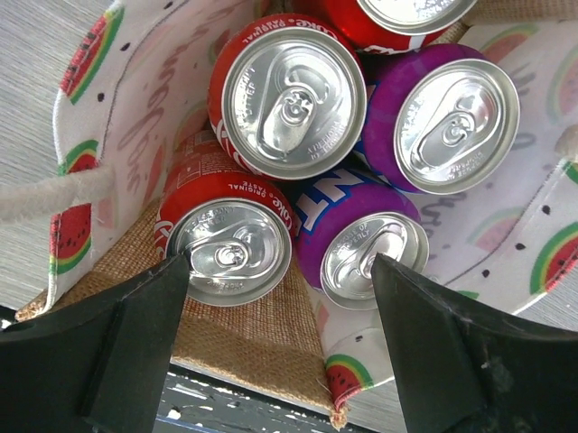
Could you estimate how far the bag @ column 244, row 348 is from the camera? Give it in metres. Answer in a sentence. Relative to the camera, the bag @ column 244, row 348 sits at a depth of 0.153 metres.
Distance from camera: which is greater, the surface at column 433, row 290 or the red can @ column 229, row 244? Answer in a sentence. Of the surface at column 433, row 290 and the red can @ column 229, row 244, the camera is farther from the red can @ column 229, row 244.
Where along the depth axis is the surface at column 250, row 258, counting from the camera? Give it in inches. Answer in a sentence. The camera is separated from the surface at column 250, row 258 by 5.8 inches.
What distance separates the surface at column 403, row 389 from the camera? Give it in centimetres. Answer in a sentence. In this image, the depth of the surface at column 403, row 389 is roughly 11.3 centimetres.
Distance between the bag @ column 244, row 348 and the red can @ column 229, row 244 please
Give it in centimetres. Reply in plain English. Straight-line distance, the bag @ column 244, row 348 to the red can @ column 229, row 244: 4.8 centimetres.
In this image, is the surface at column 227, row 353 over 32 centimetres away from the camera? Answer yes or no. no
